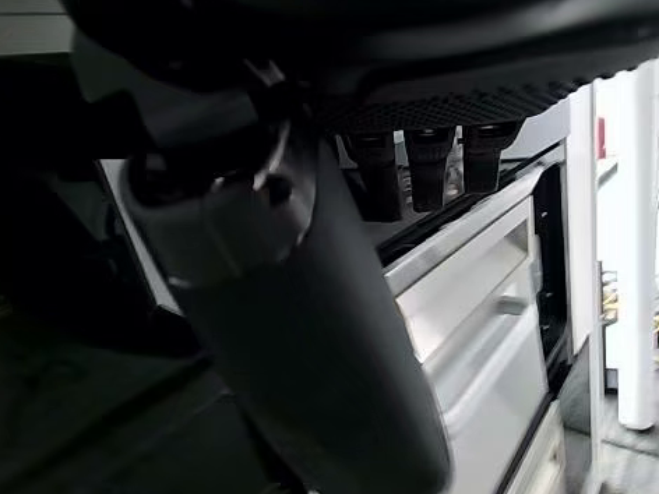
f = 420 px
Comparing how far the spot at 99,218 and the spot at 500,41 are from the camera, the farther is the spot at 99,218.
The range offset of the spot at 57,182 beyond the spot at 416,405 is 0.05 metres.
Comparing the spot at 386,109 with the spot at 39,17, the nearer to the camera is the spot at 386,109.
